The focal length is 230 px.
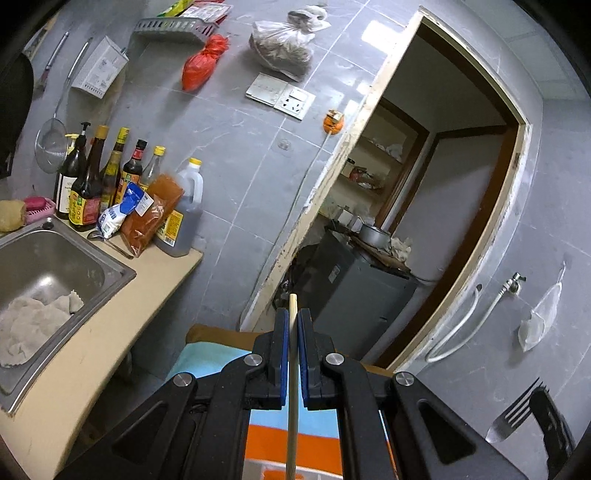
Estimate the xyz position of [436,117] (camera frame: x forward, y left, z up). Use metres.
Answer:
(1.463, -1.315, 1.266)

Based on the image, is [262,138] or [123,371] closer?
[262,138]

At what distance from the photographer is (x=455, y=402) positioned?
0.60m

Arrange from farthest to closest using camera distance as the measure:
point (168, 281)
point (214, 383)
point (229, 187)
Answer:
point (229, 187) > point (168, 281) > point (214, 383)

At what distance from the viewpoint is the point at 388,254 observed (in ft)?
4.43

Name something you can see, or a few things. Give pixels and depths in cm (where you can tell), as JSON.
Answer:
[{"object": "pale wooden chopstick", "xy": [293, 399], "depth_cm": 9.6}, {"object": "steel sink", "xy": [41, 273]}]

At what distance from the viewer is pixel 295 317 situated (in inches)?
4.63

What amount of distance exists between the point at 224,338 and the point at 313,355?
36.0 centimetres

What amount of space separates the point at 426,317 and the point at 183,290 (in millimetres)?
987

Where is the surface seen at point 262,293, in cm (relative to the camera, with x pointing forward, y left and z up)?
(71.1, 9.5, -11.5)

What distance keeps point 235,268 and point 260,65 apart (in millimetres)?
609

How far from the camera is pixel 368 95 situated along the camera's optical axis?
50.1 cm

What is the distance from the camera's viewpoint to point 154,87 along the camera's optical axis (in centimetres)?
44.7

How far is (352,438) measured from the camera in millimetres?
43

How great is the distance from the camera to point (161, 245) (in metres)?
0.53

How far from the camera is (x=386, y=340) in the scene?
125.7cm

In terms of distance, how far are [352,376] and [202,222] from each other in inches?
24.70

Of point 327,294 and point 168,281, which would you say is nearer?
point 168,281
